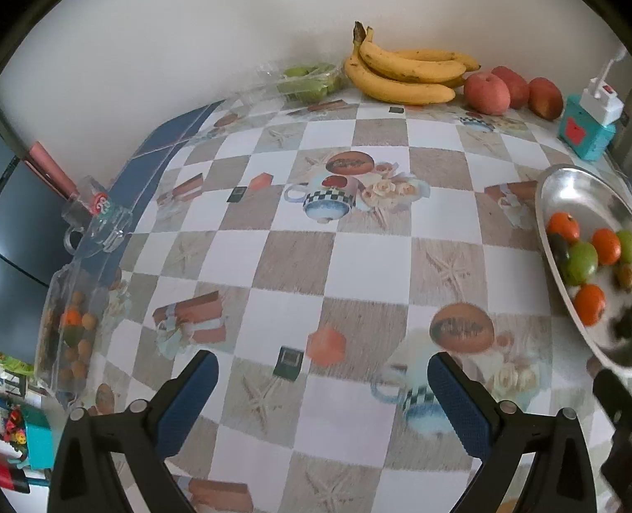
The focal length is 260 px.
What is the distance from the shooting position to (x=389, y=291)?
186 millimetres

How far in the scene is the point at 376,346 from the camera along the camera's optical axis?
16.8 cm

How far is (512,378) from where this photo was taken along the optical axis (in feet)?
0.416

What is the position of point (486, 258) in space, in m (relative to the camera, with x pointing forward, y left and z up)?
(0.178, -0.141, 0.001)

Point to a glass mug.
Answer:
(96,221)

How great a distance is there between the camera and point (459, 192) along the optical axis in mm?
213

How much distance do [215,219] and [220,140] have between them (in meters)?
0.172

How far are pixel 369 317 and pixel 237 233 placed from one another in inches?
6.09

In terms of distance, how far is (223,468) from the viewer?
0.140 metres

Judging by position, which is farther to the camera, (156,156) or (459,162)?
(156,156)

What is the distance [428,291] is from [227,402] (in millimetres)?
181

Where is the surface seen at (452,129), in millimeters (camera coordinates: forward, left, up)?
(257, -167, 163)

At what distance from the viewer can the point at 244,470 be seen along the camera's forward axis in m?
0.138

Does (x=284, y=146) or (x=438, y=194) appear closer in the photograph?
(x=438, y=194)

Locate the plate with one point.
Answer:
[564,185]

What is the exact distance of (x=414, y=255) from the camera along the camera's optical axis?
19.5 cm

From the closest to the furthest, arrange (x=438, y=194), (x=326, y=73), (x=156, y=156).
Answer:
(x=438, y=194), (x=326, y=73), (x=156, y=156)

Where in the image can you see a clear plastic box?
[70,330]

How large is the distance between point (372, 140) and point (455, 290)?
19.3 cm

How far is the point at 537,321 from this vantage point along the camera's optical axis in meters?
0.140
